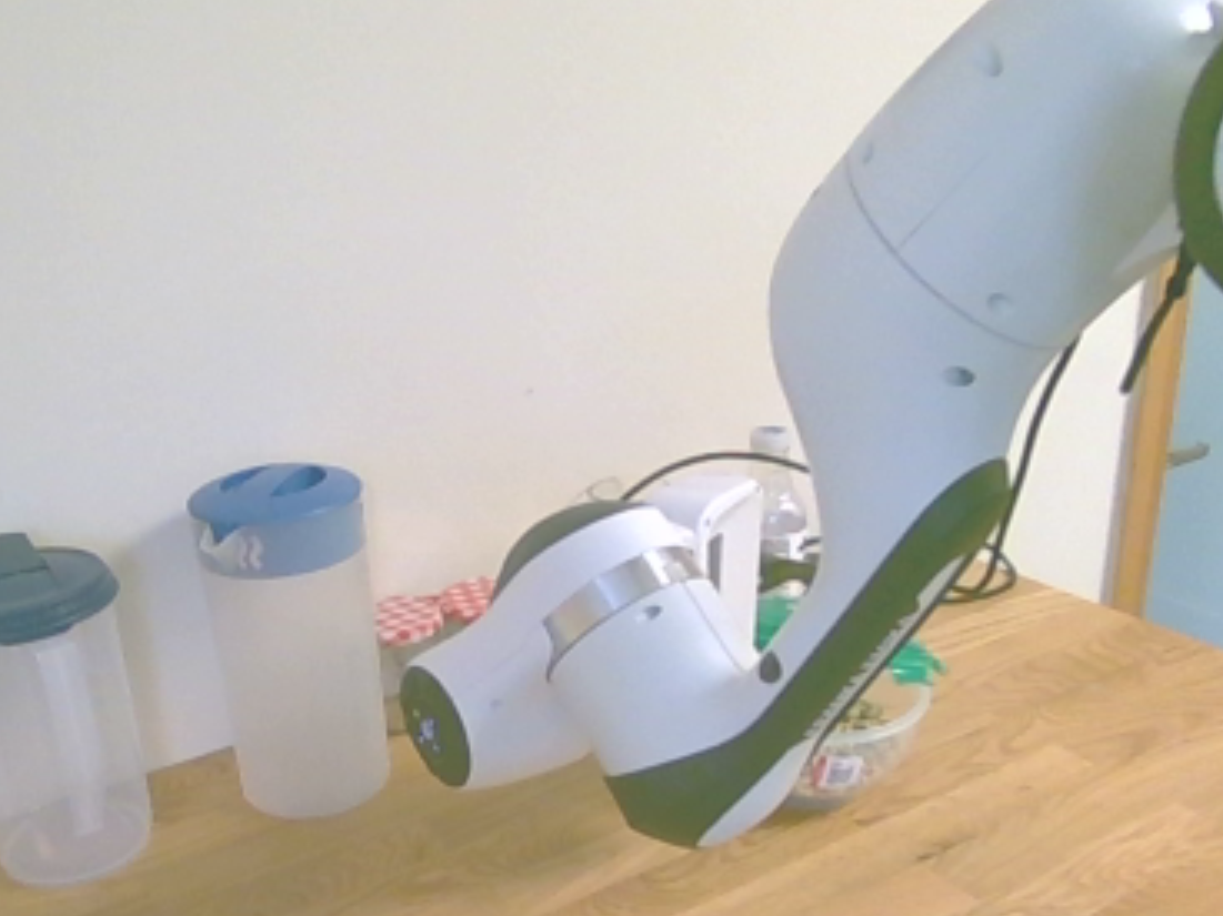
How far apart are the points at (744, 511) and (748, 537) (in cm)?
1.9
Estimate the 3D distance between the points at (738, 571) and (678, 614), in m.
0.196
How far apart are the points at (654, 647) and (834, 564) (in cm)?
11.7
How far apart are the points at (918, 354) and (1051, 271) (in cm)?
5.0
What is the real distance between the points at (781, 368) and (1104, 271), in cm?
11.7
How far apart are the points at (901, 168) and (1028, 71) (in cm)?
4.9
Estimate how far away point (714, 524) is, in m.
0.777
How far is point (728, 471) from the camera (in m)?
0.798
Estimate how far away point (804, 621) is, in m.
0.547
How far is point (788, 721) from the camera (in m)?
0.567
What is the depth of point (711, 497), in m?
0.763
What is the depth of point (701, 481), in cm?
78.4
